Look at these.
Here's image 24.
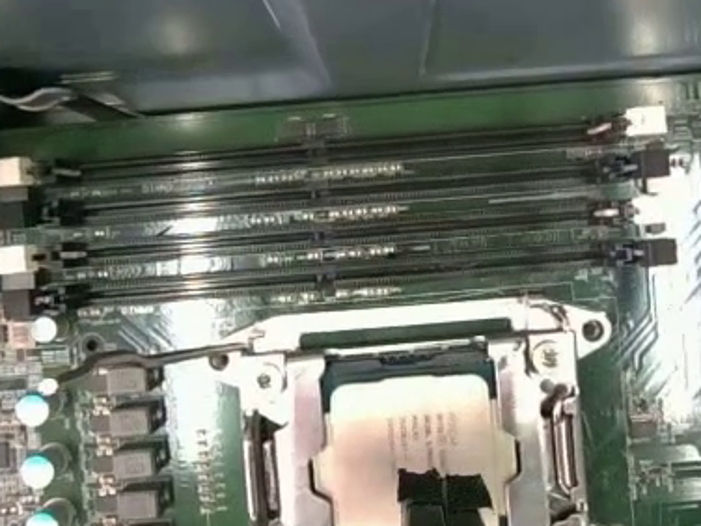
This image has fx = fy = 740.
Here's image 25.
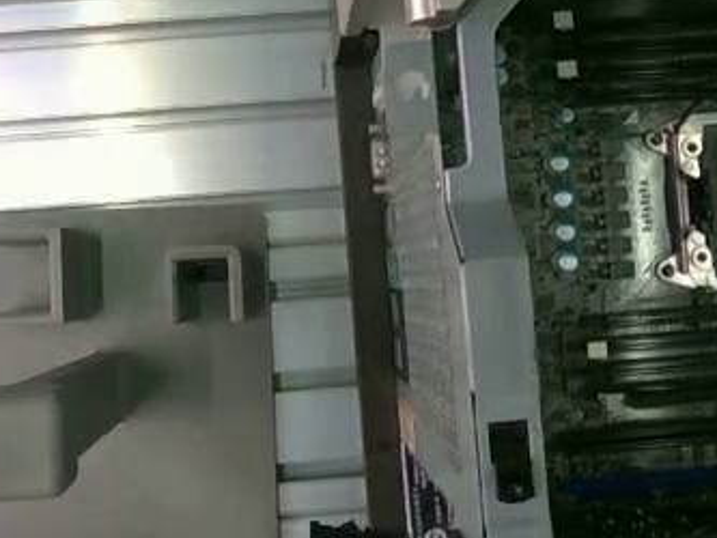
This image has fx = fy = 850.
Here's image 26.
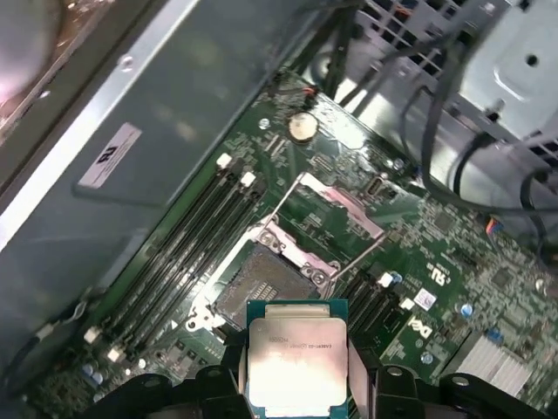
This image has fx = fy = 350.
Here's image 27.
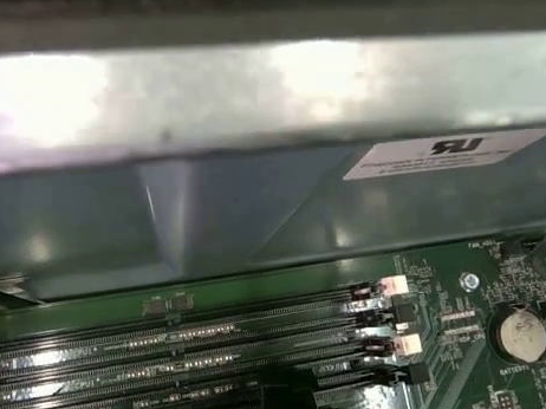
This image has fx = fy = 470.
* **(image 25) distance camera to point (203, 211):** 368 millimeters
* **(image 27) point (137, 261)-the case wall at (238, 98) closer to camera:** the case wall at (238, 98)
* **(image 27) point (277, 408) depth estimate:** 123 millimeters
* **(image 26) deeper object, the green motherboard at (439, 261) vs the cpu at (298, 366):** the green motherboard
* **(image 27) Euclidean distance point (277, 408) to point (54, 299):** 90 millimeters
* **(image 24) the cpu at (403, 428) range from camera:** 182 millimeters
